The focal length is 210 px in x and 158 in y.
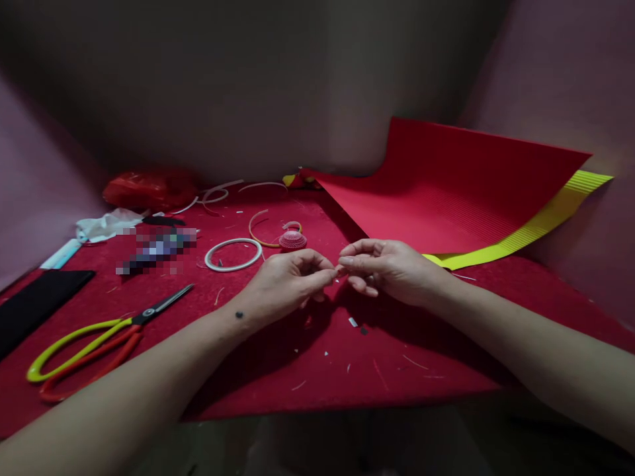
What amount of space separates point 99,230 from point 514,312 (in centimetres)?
62.7

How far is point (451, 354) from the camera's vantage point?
0.687ft

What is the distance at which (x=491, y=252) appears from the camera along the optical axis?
1.016 ft

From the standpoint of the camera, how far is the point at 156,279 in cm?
31.1

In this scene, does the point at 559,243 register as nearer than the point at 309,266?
No

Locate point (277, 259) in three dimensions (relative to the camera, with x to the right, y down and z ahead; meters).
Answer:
(-0.038, 0.027, 0.198)

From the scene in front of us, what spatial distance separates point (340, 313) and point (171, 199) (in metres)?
0.473

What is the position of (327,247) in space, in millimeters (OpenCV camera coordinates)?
(17, 21, 346)

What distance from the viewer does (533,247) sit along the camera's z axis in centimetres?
29.8

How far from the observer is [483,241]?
327mm

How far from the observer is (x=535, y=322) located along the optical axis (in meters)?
0.163

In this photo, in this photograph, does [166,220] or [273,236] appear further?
[166,220]

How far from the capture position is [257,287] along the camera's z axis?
0.597 ft

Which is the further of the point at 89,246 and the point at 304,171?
the point at 304,171

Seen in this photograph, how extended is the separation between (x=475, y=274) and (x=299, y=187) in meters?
0.421

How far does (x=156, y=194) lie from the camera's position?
16.94 inches

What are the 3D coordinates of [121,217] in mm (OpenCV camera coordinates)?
(-393, -55, 428)

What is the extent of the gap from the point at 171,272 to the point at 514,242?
51.1 centimetres

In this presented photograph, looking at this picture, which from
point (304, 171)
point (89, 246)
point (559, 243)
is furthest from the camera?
point (304, 171)

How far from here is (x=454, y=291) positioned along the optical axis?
0.181 metres

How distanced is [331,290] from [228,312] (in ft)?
0.452

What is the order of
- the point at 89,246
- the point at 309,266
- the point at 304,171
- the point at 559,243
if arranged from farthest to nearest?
the point at 304,171
the point at 89,246
the point at 559,243
the point at 309,266

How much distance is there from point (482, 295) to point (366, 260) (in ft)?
0.346
